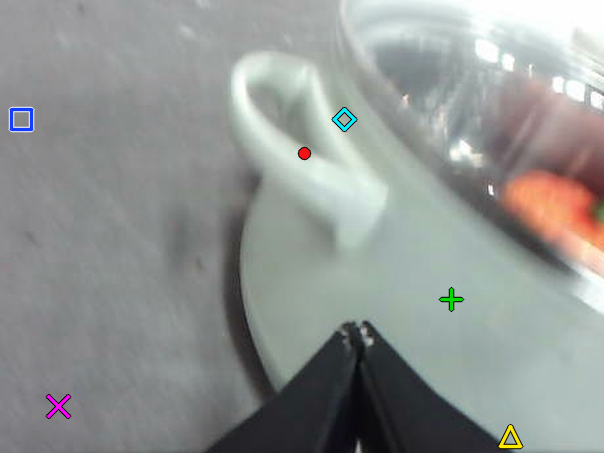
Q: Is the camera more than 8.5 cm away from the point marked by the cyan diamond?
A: yes
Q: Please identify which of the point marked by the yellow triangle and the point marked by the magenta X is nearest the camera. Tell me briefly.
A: The point marked by the yellow triangle is nearer.
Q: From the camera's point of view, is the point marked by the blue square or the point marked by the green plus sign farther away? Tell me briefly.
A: The point marked by the blue square, it's more distant.
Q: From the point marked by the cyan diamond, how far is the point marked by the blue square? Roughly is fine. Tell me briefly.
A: They're about 22 cm apart.
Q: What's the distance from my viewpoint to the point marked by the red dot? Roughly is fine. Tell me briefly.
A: Roughly 18 cm from the viewpoint.
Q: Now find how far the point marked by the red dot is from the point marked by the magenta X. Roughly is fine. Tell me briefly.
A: Approximately 13 cm.
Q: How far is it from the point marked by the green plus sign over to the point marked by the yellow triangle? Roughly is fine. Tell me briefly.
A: My estimate is 5 cm.
